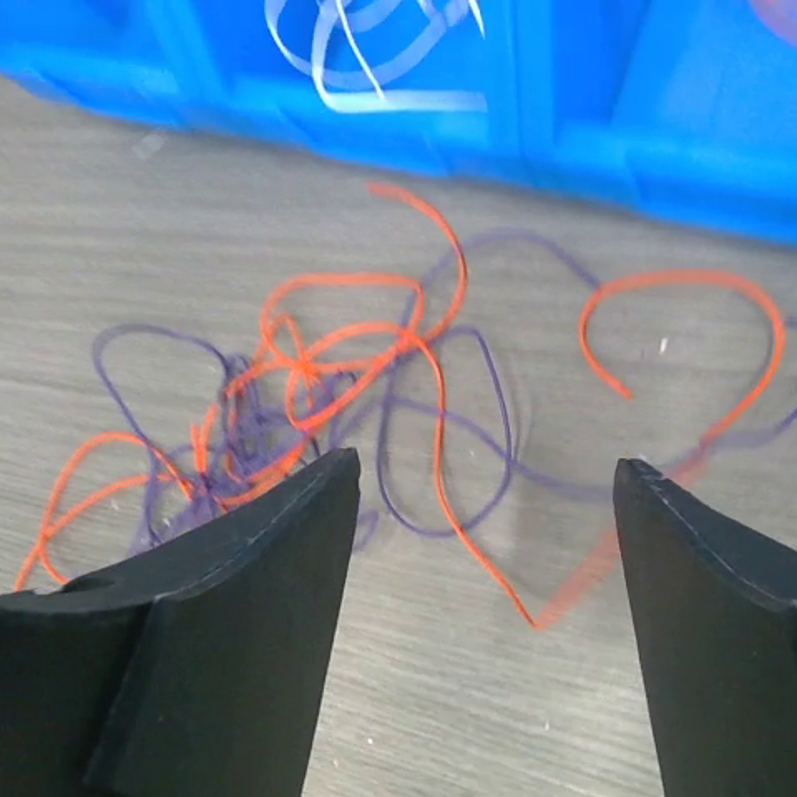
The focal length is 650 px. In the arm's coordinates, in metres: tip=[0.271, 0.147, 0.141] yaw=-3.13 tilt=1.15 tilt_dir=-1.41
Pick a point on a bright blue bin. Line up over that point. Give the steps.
Bright blue bin: at (668, 108)
Going straight down, the gripper lands at: (578, 514)
Error right in the image ≈ 0.045 m
Error up in the image ≈ 0.171 m
Image right, in the arm's axes = (cos(yaw), sin(yaw)) = (cos(-3.13), sin(-3.13)) = (-1.000, -0.012)
Image up, in the arm's axes = (-sin(yaw), cos(yaw)) = (0.012, -1.000)
Move = error right × image right + error up × image up = 0.045 × (-1.000, -0.012) + 0.171 × (0.012, -1.000) = (-0.043, -0.172) m
New position = tip + move = (0.271, 0.147) + (-0.043, -0.172) = (0.228, -0.025) m
Distance to move = √((-0.043)² + (-0.172)²) = 0.177 m
Lined up before the move (within 0.02 m)? 0.177 ≥ 0.02, so no
